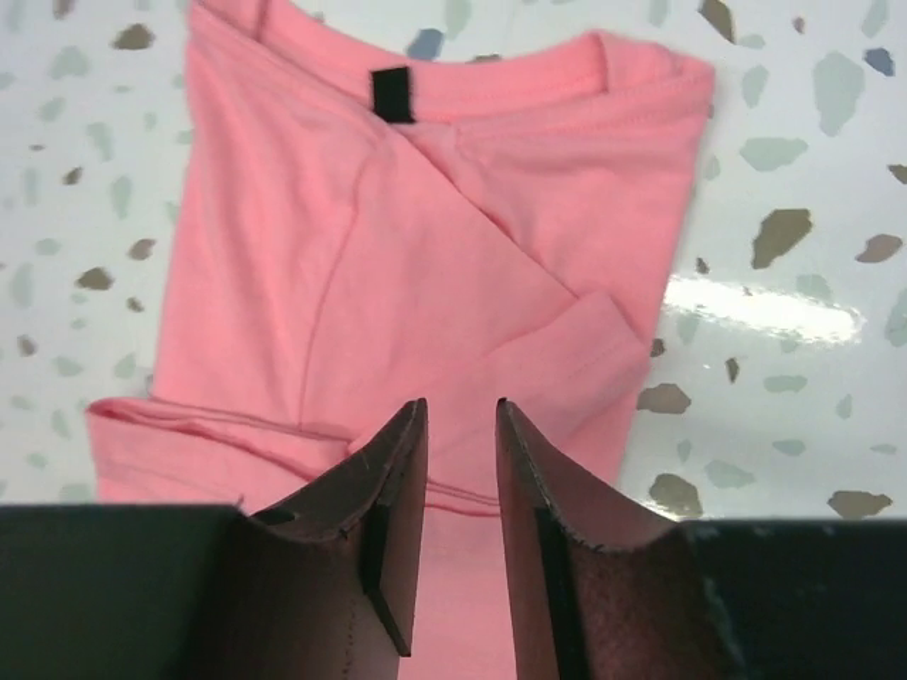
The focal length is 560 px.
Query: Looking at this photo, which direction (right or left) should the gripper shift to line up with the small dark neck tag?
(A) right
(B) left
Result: (B)
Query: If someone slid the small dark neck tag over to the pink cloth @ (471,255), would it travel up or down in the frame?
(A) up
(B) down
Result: (B)
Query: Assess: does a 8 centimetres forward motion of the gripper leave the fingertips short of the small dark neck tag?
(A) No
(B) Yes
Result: (B)
